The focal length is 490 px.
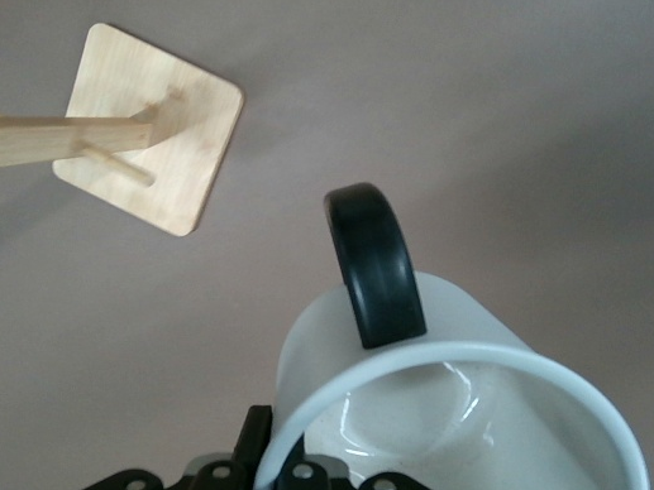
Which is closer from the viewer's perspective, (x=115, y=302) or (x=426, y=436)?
(x=426, y=436)

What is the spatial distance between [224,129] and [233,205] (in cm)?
7.6

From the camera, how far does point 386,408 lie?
0.196m

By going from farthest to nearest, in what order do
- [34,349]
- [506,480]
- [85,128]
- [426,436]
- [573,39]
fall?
[34,349]
[573,39]
[85,128]
[426,436]
[506,480]

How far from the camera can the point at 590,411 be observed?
12.3 centimetres

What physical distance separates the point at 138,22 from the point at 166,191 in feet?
0.528

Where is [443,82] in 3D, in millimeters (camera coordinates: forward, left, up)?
(447, -103, 145)

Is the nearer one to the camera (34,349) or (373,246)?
(373,246)

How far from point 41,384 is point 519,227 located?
57.8cm

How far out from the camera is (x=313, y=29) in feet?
1.472

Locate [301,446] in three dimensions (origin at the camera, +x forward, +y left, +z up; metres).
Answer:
(0.128, 0.007, -0.054)

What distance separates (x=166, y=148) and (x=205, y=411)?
0.303 meters

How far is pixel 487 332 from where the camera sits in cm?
12.6

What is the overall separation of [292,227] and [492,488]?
0.354m

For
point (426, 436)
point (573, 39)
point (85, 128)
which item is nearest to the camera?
point (426, 436)

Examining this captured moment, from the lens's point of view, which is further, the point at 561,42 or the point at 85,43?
the point at 85,43

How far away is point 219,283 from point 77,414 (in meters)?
0.267

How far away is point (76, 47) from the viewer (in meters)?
0.476

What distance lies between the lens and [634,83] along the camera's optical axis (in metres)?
0.431

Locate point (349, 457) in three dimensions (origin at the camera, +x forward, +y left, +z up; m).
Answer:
(0.198, -0.009, -0.088)

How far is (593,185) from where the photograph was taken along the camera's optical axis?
45.4cm

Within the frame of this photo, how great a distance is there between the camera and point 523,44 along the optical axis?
43.3cm

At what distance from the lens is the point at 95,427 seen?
58.8cm
